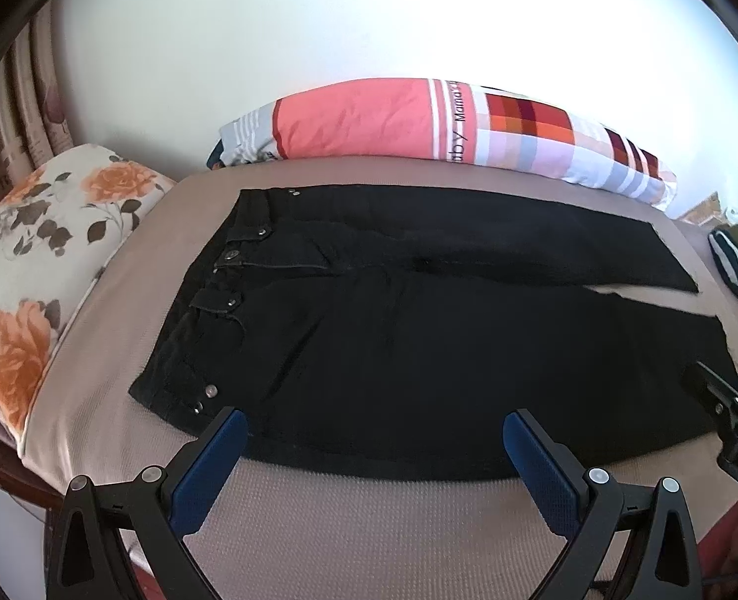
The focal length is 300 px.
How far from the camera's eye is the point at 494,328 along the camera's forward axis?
0.821 ft

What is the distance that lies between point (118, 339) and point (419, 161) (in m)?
0.535

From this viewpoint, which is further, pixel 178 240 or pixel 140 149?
pixel 140 149

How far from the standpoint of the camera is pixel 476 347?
23.9 centimetres

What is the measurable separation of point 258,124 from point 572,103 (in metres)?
0.638

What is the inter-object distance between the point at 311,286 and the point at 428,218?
170mm

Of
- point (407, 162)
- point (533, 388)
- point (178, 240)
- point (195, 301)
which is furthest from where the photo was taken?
point (407, 162)

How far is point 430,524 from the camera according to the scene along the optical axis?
0.153 meters

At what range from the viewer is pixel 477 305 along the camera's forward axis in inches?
10.54

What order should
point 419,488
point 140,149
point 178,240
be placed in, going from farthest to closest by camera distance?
point 140,149, point 178,240, point 419,488

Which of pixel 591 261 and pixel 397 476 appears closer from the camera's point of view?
pixel 397 476

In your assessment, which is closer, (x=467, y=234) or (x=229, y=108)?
(x=467, y=234)

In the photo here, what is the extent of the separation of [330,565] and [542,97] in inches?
29.64

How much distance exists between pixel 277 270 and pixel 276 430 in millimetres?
165

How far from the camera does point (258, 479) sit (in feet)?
0.583

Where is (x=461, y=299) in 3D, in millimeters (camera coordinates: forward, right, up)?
(272, 85, 1)

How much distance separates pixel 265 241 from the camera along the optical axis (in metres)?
0.330

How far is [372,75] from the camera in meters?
0.470

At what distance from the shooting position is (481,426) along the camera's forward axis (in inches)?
7.62

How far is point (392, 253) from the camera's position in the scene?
0.986ft

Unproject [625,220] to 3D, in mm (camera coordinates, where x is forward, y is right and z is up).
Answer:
(391, 462, 154)

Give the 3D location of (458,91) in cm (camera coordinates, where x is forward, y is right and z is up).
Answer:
(42.3, 15.2, 36.5)

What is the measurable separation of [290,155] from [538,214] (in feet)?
1.469
